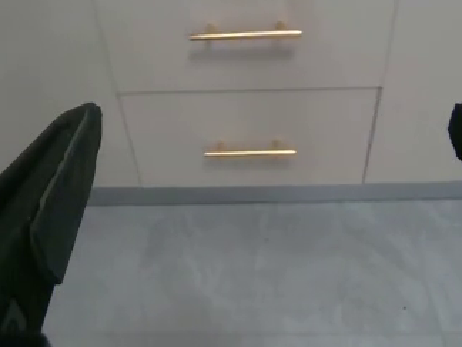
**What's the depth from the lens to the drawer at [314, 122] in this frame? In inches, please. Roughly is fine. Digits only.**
31

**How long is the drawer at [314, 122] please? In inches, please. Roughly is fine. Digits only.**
16

